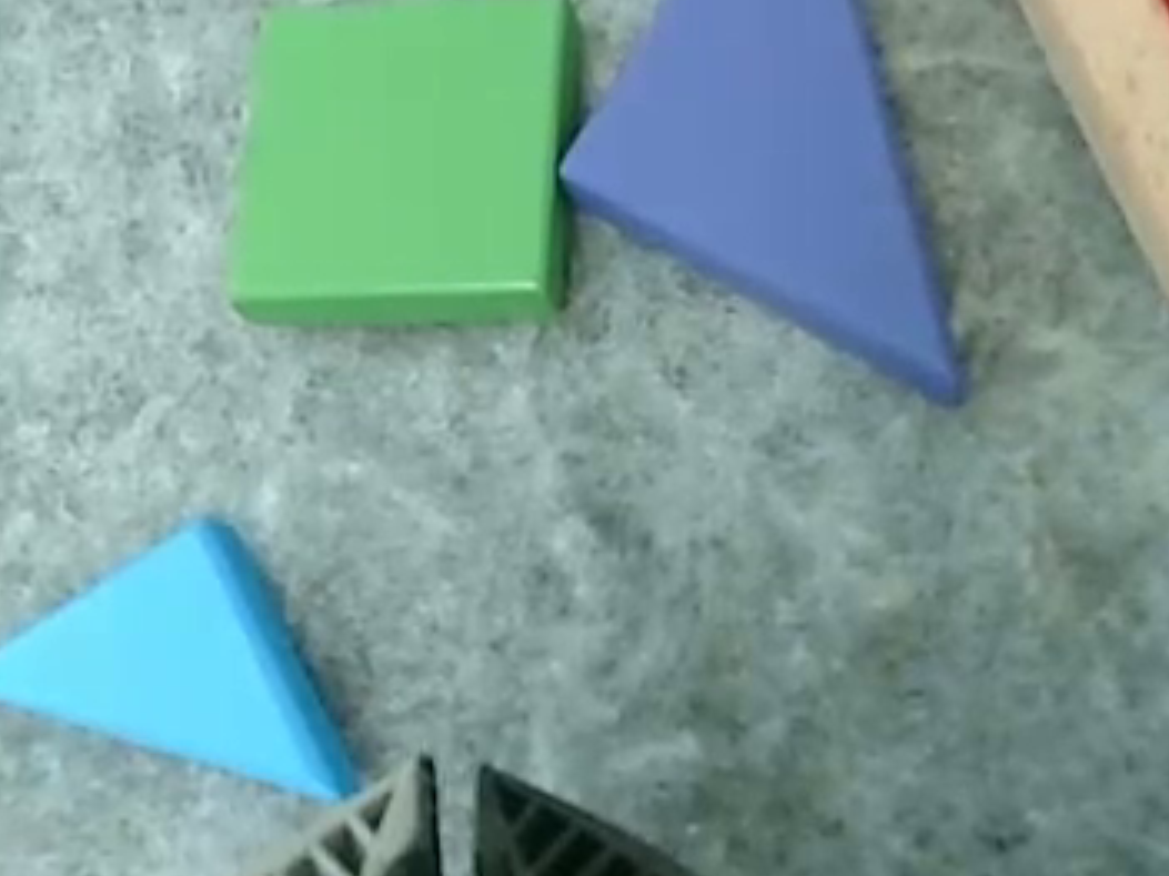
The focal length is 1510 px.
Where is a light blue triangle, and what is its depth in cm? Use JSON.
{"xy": [164, 661], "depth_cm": 16.6}
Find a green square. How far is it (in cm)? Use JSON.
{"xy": [401, 154], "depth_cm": 17.2}
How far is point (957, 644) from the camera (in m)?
0.16
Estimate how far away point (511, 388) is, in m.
0.17
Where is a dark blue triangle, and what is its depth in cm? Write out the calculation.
Location: (777, 114)
Edges: (573, 196), (886, 103)
Size in pixels = √((886 − 573)² + (196 − 103)²) = 327 px
Real size ≈ 3.5 cm
Distance from the camera = focal length × real size / size in pixels = 1510 × 3.5 / 327 = 16.2 cm
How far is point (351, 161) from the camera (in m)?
0.17
